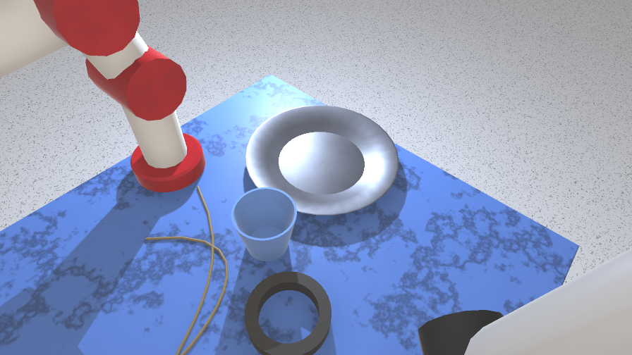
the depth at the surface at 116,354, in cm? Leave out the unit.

44.1

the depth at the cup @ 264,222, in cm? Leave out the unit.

55.6

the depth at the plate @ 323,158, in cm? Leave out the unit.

65.9

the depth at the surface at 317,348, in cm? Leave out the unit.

44.3

